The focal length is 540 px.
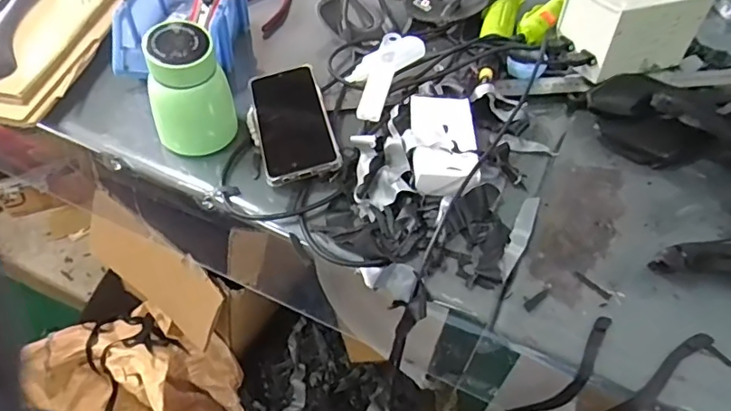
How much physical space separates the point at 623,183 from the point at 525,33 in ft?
0.780

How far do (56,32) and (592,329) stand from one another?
2.199ft

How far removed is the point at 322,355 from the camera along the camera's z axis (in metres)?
1.036

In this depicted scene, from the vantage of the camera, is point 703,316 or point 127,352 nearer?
point 703,316

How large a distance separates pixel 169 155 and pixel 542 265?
408 millimetres

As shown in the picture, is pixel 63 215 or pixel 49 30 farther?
pixel 63 215

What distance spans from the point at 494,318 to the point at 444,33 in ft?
1.444

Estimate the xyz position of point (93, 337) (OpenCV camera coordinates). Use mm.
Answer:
(-478, 231, 953)

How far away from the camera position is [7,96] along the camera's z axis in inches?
22.67

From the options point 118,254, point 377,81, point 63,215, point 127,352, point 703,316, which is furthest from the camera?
point 63,215

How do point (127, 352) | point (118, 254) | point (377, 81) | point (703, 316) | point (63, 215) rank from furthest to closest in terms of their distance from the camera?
point (63, 215) > point (118, 254) > point (127, 352) > point (377, 81) > point (703, 316)

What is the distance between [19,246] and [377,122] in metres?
1.078

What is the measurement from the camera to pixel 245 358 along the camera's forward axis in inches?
41.92

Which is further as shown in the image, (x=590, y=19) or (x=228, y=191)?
(x=590, y=19)

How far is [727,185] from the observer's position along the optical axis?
606 millimetres

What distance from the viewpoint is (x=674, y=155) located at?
24.91 inches

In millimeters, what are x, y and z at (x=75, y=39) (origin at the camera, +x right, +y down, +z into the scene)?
(-342, -196, 640)

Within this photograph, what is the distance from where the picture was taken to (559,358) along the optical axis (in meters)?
0.468

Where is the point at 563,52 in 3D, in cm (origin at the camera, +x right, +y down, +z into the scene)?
(25.4, -19.6, 69.7)

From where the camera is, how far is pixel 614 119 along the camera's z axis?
2.065 ft

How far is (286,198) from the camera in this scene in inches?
22.15

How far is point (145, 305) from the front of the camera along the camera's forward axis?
0.995 meters

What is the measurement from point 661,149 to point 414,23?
0.352 metres
